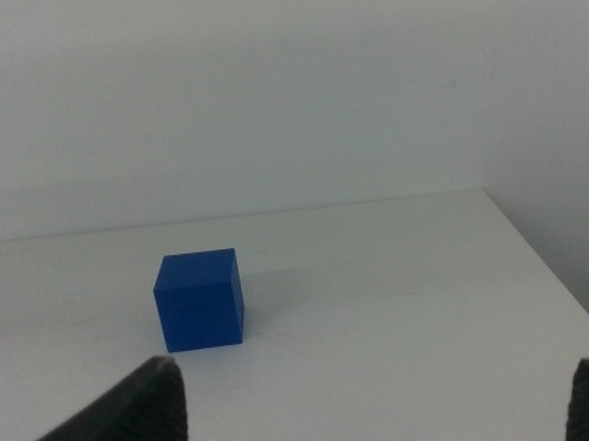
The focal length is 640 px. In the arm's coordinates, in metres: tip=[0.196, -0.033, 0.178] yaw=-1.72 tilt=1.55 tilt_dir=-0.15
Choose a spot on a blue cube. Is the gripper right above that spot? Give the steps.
Blue cube: pixel (199, 300)
Spot straight below the gripper: below the image
Error right in the image ≈ -0.115 m
Error up in the image ≈ 0.285 m
Image right, in the arm's axes = (cos(yaw), sin(yaw)) = (cos(-1.72), sin(-1.72)) = (-0.149, -0.989)
Image up, in the arm's axes = (-sin(yaw), cos(yaw)) = (0.989, -0.149)
Move = error right × image right + error up × image up = -0.115 × (-0.149, -0.989) + 0.285 × (0.989, -0.149) = (0.299, 0.071) m
Goal = tip + move = (0.196, -0.033) + (0.299, 0.071) = (0.495, 0.038) m
Length of the move = √(0.299² + 0.071²) = 0.307 m
Lined up (within 0.02 m)? 0.307 ≥ 0.02, so no
